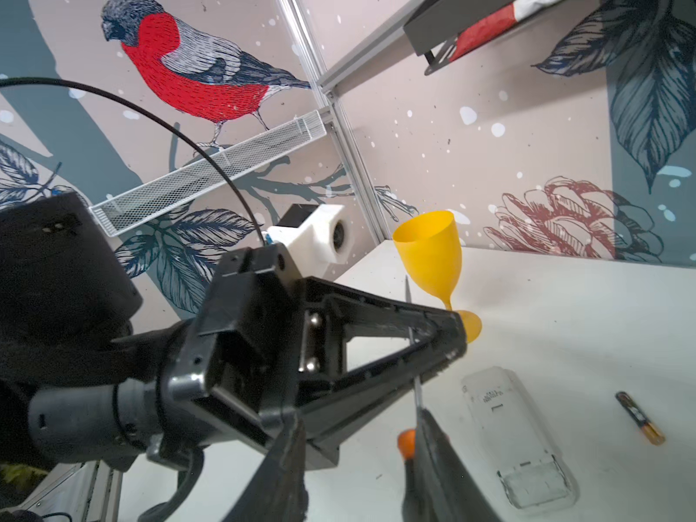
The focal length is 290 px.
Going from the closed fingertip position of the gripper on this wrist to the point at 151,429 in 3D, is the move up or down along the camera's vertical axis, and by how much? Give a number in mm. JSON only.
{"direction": "down", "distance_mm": 18}

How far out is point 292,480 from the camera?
78 millimetres

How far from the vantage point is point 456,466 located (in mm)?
69

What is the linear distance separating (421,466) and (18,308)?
0.504ft

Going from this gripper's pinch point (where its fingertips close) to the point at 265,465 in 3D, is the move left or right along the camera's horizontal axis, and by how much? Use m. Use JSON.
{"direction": "left", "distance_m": 0.023}

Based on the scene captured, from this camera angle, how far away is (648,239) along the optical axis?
397mm

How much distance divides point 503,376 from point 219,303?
1.078 ft

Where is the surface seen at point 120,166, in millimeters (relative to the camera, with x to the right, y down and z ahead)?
(-429, -167, 572)

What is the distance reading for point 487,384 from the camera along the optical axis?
32.8 centimetres

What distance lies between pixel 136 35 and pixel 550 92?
727mm

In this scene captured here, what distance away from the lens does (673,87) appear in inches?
12.45

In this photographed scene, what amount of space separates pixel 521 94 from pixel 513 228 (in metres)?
0.223

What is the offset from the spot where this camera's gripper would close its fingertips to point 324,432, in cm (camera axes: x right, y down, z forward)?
(-1.3, 1.9, 3.0)

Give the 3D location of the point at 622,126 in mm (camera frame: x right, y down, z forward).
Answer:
(362, -166, 366)

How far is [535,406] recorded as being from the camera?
0.301 metres

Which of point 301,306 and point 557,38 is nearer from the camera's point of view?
point 301,306

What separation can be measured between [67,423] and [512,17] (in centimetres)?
41.8

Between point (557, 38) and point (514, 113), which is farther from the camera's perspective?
point (514, 113)

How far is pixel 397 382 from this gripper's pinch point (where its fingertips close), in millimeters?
32

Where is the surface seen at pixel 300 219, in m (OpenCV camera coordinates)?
(-0.032, -0.027, 0.201)

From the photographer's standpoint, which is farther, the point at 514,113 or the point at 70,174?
the point at 70,174

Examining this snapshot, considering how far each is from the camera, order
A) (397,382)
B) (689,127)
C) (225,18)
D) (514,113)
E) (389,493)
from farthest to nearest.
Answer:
(225,18) > (514,113) > (689,127) > (389,493) > (397,382)

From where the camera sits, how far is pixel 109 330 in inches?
5.49

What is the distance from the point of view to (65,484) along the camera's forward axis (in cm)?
53.9

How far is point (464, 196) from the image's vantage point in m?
0.610

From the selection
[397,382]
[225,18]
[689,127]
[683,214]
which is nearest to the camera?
[397,382]

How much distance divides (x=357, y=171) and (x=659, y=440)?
72.7cm
